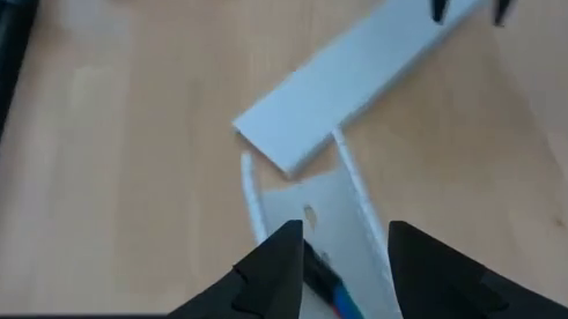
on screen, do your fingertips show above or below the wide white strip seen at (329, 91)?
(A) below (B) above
A
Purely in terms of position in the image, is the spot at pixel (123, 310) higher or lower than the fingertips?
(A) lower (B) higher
A
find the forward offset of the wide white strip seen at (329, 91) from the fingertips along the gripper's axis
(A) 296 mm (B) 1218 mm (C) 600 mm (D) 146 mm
D
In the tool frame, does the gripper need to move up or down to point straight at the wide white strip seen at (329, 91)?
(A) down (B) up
B
